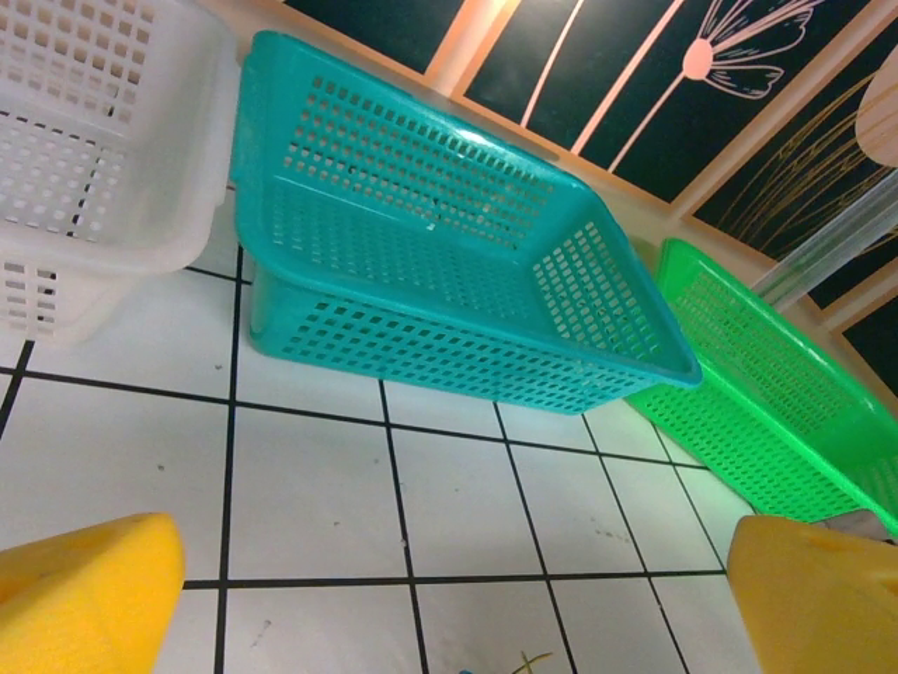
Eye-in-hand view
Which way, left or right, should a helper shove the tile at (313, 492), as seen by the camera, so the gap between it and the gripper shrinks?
Right
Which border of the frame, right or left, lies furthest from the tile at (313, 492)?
Right
